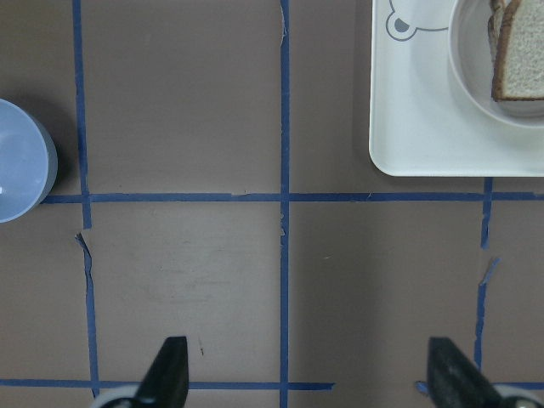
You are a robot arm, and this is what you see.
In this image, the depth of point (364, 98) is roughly 45.9 cm.
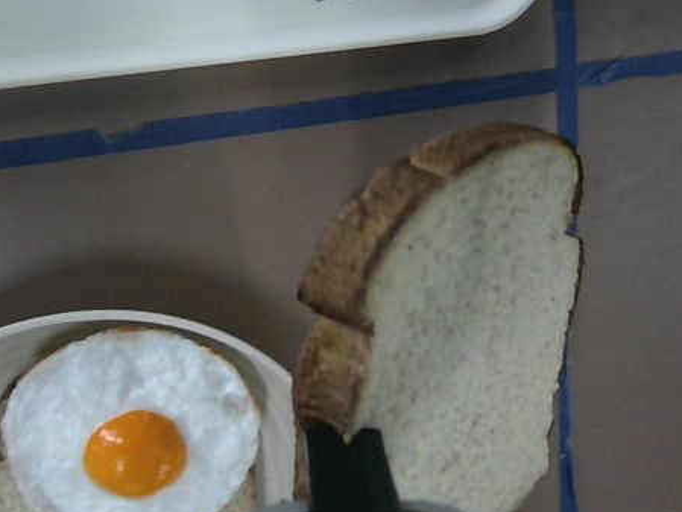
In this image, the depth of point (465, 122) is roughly 28.9 cm.
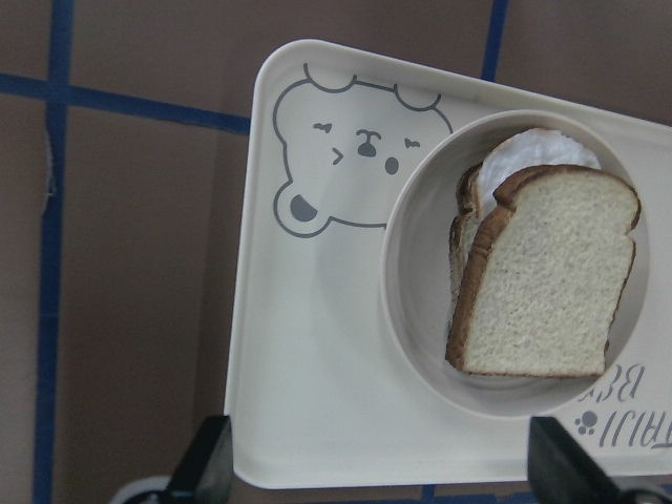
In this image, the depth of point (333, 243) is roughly 29.7 cm.
